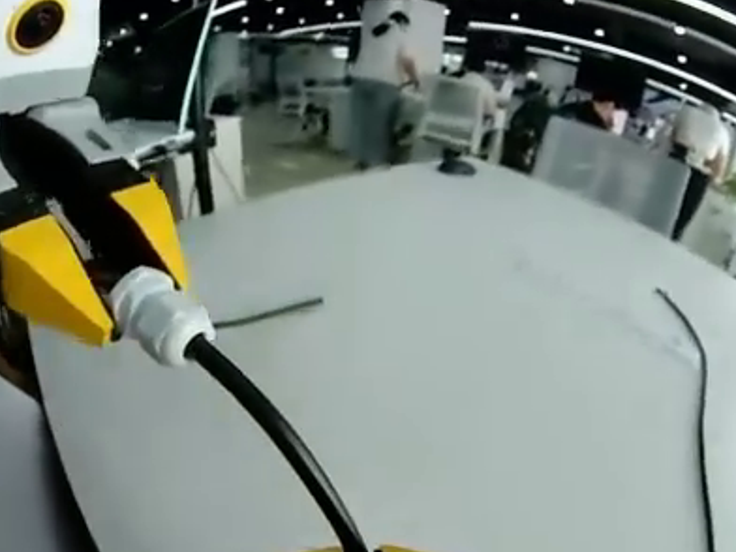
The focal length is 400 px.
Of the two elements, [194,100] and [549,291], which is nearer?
[549,291]

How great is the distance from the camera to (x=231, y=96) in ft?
15.777

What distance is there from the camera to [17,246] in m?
0.078

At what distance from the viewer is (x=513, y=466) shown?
256 mm

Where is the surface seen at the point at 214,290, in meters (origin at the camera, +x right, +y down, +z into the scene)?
(-0.178, 0.012, 0.441)

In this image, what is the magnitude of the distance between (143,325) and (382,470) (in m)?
0.210

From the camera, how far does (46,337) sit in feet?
1.139

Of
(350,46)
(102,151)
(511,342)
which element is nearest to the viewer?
(102,151)

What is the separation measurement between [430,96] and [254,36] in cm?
335.1

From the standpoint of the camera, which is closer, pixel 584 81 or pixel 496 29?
pixel 584 81

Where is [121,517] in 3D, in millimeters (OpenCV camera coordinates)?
(-167, 153, 191)

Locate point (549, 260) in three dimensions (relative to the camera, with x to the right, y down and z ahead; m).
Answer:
(0.285, -0.035, 0.585)

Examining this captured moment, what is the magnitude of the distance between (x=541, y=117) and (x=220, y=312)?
2648 millimetres

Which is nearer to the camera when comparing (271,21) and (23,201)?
(23,201)

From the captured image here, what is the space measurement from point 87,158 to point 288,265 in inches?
14.97

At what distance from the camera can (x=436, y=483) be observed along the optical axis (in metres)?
0.242

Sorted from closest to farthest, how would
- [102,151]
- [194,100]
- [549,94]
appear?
[102,151], [194,100], [549,94]

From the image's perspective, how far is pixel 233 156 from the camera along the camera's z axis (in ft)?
6.552

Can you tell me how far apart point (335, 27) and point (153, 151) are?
17.448 feet

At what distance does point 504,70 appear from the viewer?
3.429 m

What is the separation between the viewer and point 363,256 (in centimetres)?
53.1

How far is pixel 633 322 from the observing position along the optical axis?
1.491 feet

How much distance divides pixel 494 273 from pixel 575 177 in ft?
2.355
